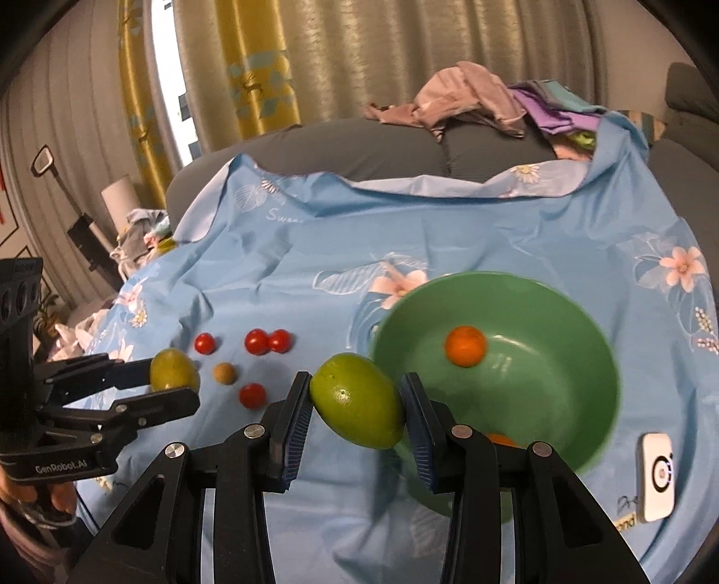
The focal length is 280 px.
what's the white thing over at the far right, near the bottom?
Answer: it's a small white device with a round black dial or button on its face.
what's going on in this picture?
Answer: two black grippers are each holding a greenish fruit over a blue floral cloth, with small red fruits and a big bowl nearby and a couch covered in clothes behind.
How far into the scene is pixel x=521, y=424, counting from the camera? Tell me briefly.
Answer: I'd say 20.1 cm.
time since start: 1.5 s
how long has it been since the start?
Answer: it's been 1.5 seconds since the start.
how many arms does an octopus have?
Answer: an octopus has eight arms.
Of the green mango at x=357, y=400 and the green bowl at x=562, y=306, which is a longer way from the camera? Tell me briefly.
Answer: The green bowl.
